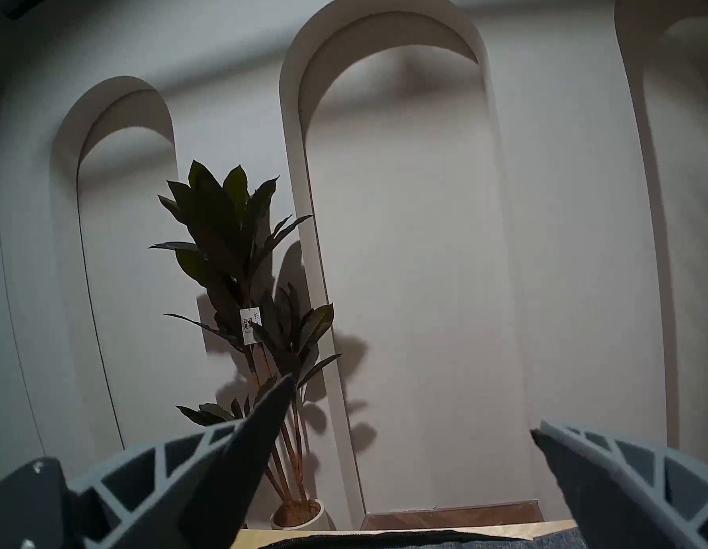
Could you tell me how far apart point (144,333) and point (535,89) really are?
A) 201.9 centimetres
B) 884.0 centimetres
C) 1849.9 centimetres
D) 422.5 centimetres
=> A) 201.9 centimetres
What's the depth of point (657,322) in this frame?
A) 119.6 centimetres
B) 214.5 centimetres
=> A) 119.6 centimetres
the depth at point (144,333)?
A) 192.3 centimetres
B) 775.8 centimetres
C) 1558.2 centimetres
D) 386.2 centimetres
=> A) 192.3 centimetres
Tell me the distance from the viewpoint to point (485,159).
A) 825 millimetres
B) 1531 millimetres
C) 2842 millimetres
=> B) 1531 millimetres
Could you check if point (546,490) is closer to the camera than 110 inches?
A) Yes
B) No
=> A) Yes
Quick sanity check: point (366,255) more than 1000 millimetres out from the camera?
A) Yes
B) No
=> A) Yes
